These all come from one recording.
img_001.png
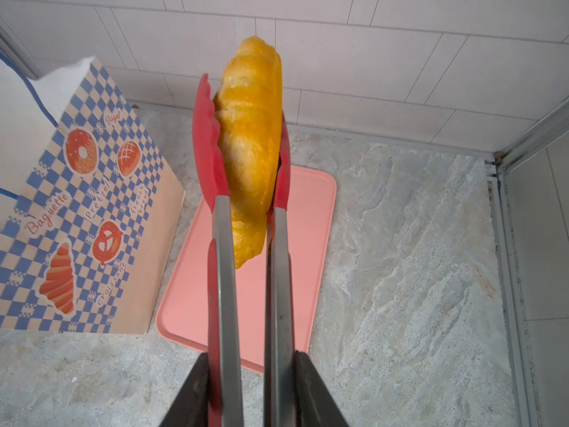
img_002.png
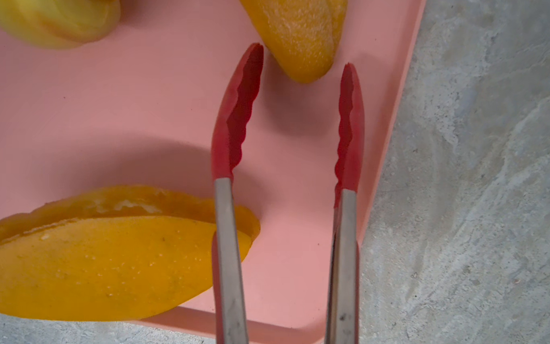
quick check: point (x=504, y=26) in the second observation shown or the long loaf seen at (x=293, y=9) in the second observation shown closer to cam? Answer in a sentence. The closer one is the long loaf seen at (x=293, y=9) in the second observation shown.
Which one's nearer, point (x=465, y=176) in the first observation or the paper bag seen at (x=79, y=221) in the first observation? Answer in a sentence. The paper bag seen at (x=79, y=221) in the first observation is in front.
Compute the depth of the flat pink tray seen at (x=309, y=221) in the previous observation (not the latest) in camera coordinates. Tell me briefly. About 49.0 centimeters from the camera.
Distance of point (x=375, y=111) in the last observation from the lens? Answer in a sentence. The camera is 18.4 centimeters from point (x=375, y=111) in the last observation.
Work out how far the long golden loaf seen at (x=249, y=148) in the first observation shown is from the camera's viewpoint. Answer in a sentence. The camera is 10.5 centimeters from the long golden loaf seen at (x=249, y=148) in the first observation shown.
